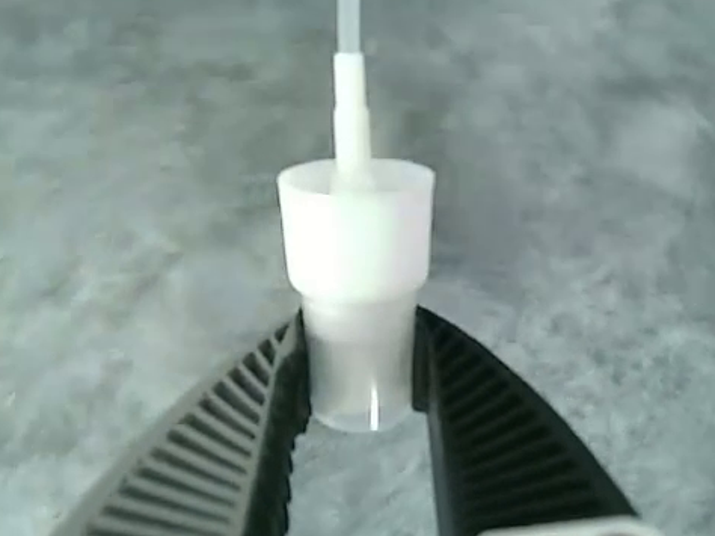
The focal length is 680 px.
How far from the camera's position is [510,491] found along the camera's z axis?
8.9 centimetres

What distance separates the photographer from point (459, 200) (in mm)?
141

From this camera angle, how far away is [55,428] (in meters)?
0.17

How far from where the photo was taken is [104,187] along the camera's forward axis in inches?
5.77

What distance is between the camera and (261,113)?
0.14m

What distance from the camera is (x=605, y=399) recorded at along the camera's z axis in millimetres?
156

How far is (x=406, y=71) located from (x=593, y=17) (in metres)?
0.04

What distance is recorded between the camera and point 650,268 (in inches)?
5.64

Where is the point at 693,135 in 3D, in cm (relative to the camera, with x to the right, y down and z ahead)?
(6.7, -2.6, 13.2)

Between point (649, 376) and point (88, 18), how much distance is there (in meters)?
0.14

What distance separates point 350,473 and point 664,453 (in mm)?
76

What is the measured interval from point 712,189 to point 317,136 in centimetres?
8.1

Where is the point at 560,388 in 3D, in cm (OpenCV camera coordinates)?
(4.7, 2.8, 15.6)

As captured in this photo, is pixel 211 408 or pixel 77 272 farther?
pixel 77 272

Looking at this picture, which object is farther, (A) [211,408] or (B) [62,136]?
(B) [62,136]

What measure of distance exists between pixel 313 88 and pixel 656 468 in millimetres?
120

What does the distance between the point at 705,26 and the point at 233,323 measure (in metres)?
0.11

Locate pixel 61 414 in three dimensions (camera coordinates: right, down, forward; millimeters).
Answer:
(-69, 34, 166)

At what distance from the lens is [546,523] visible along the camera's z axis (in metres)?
0.08

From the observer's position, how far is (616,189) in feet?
0.45
